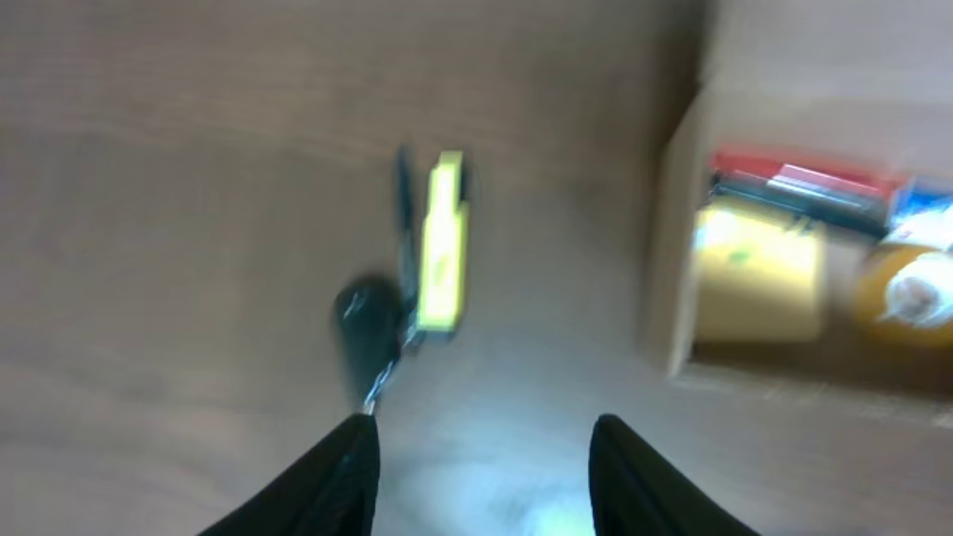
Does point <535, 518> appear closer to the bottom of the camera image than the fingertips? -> Yes.
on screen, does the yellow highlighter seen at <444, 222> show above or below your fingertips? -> Above.
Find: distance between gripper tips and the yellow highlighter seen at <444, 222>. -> 23.4 cm.
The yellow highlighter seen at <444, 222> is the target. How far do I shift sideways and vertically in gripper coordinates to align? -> 2.4 cm to the left / 4.1 cm down.
